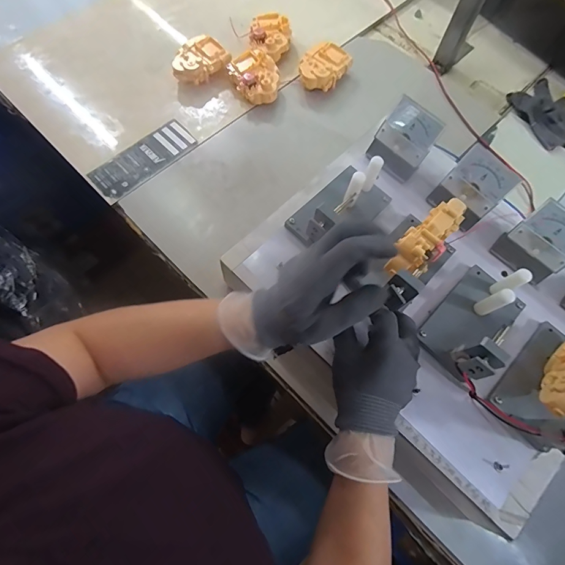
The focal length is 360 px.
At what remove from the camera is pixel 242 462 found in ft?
1.831

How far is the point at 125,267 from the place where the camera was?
122.0cm

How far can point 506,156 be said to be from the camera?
57.9cm

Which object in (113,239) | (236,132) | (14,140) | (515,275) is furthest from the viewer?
(113,239)

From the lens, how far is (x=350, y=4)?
70.8 cm

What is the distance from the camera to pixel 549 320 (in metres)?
0.398

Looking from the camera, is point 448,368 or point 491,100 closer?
point 448,368

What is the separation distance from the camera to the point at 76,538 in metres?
0.191

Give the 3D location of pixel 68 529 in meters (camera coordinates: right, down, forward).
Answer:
(-0.114, 0.132, 0.191)

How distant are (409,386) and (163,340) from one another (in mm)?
238

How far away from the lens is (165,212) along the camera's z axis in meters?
0.512

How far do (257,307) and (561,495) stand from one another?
1.395 ft

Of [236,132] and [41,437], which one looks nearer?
[41,437]

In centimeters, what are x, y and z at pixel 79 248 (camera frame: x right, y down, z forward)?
(-63.2, -10.6, 111.5)

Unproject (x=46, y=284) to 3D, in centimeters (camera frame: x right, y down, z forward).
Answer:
(-48.4, 0.3, 73.5)

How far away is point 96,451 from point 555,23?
37.63 inches

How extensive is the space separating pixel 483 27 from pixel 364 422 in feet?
2.700

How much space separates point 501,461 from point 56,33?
0.909 meters

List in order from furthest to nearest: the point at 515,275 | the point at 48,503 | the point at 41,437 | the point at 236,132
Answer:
the point at 236,132
the point at 515,275
the point at 41,437
the point at 48,503

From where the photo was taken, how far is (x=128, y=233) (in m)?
1.167

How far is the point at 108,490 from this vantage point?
0.223 m

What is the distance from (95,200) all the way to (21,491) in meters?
1.006

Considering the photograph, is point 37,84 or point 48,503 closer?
point 48,503
